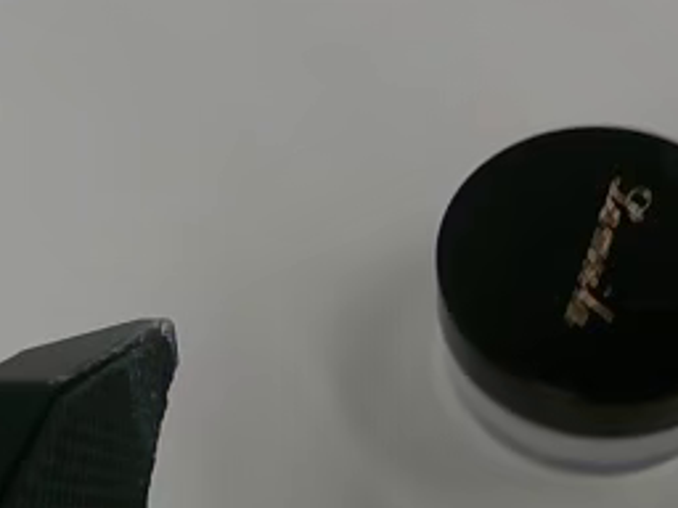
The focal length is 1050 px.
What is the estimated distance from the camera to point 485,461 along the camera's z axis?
17.0cm

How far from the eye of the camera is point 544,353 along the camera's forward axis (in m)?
0.15

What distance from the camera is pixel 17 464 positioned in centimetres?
6.9

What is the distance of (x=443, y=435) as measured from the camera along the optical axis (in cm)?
17.4

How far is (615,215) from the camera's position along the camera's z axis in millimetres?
164

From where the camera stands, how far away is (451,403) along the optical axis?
177mm

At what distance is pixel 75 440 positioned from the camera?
7.9cm

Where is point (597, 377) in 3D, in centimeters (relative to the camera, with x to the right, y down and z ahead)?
(3.8, 1.8, 15.0)

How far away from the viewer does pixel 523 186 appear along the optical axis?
0.560 feet

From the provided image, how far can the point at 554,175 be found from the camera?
6.70 inches
